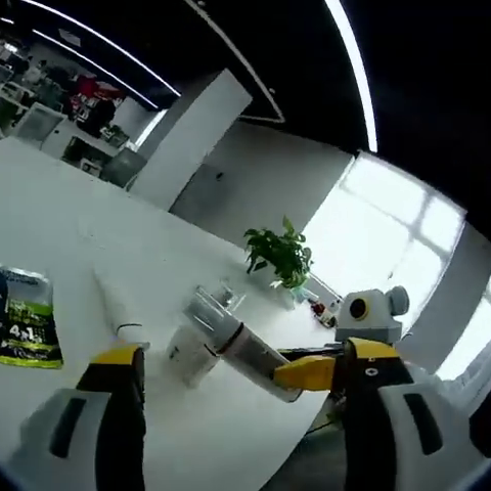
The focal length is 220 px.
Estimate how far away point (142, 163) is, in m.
1.819
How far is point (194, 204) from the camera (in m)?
3.571
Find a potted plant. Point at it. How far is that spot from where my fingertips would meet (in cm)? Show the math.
Where the fingertips would meet: pixel (240, 328), depth ≈ 12.4 cm
Potted plant: pixel (282, 251), depth ≈ 102.8 cm
Forward = object depth − fingertip depth = 102.8 − 12.4 = 90.4 cm
Right of the fingertips ≈ 18.5 cm
Down from the fingertips ≈ -2.4 cm
Distance = √(forward² + right² + down²) = √(90.4² + 18.5² + (-2.4)²) = 92.3 cm
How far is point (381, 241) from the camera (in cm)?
214.3
